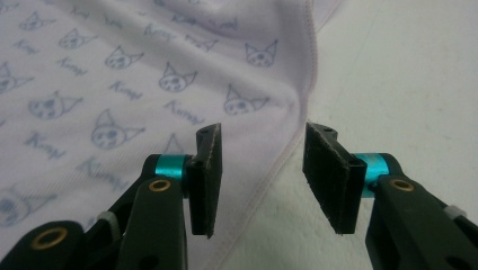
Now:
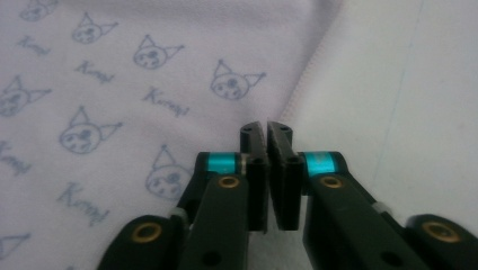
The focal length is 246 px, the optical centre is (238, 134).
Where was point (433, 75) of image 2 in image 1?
[390, 22]
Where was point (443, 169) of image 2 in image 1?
[393, 58]
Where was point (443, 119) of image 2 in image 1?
[394, 40]
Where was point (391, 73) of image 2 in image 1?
[366, 20]
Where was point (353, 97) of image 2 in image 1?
[344, 28]
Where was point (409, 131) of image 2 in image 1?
[375, 43]
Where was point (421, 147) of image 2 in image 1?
[381, 50]
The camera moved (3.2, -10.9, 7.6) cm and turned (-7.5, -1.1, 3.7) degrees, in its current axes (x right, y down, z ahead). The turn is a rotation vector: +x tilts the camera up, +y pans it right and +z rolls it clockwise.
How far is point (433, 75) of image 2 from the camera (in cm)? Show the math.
Same point in image 1: (390, 22)
Lens distortion: small
With the camera's turn undone = (390, 22) rotated by (7.5, 1.1, -3.7) degrees = (399, -32)
Shift in y = -32 - 75 = -107 px
Pixels from centre = -32 - 134 = -166 px
Depth = (focal length × move down - pixels from centre × move ahead) / shift = (246 × (-10.9) - (-166) × 7.6) / (-107) = (-2681.4 - (-1261.6)) / (-107) = -1419.8 / (-107) = 13.3 cm
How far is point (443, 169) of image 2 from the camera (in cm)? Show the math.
Same point in image 1: (393, 58)
Lens distortion: small
With the camera's turn undone = (393, 58) rotated by (7.5, 1.1, -3.7) degrees = (402, 9)
Shift in y = 9 - 169 = -160 px
Pixels from centre = 9 - 134 = -125 px
Depth = (focal length × move down - pixels from centre × move ahead) / shift = (246 × (-10.9) - (-125) × 7.6) / (-160) = (-2681.4 - (-950)) / (-160) = -1731.4 / (-160) = 10.8 cm
